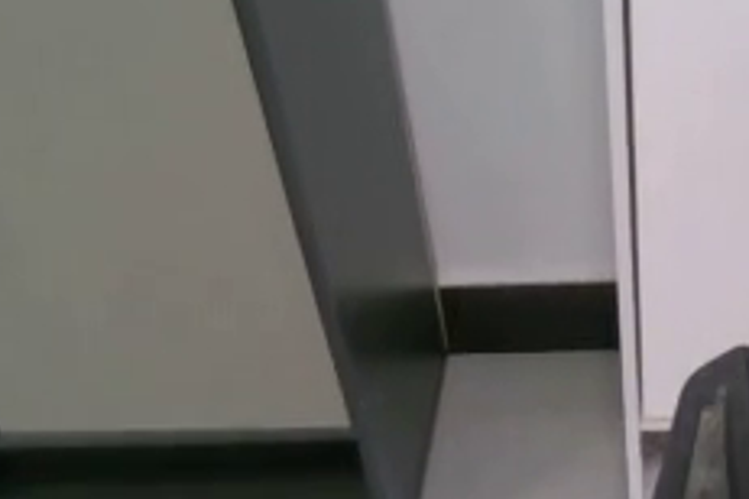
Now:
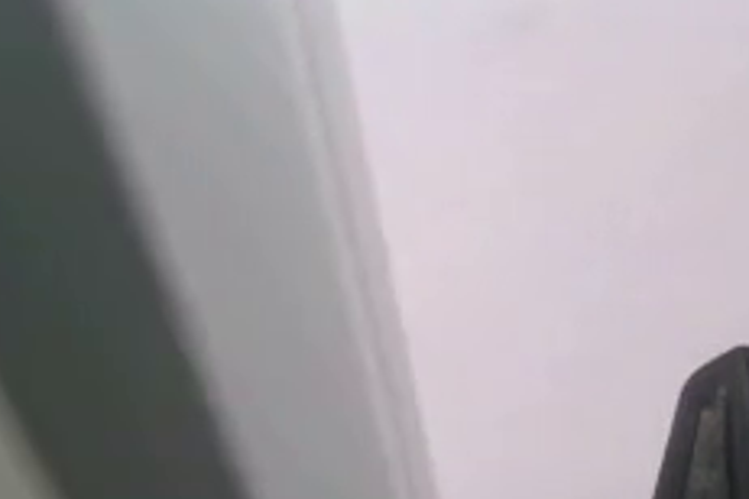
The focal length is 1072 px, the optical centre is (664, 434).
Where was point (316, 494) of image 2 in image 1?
[485, 165]
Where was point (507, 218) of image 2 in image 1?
out of view
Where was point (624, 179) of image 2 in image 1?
out of view
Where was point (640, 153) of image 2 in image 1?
out of view
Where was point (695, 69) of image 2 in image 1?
out of view
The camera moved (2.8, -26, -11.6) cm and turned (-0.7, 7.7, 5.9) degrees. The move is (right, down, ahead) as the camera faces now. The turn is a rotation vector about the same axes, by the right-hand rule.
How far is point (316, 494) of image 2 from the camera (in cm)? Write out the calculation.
Same point in image 1: (485, 165)
Lens distortion: small
With the camera's turn undone = (485, 165) rotated by (0.7, -7.7, -5.9) degrees = (303, 170)
Shift in y = 170 - 494 = -324 px
Pixels from centre = 170 - 434 = -264 px
Depth = (focal length * move down - pixels from centre * move ahead) / shift = (1072 * (-26) - (-264) * (-11.6)) / (-324) = (-27872 - 3062.4) / (-324) = -30934.4 / (-324) = 95.5 cm
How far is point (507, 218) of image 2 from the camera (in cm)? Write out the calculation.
Same point in image 1: out of view, so can't triangulate
Estimated depth: about 51.1 cm
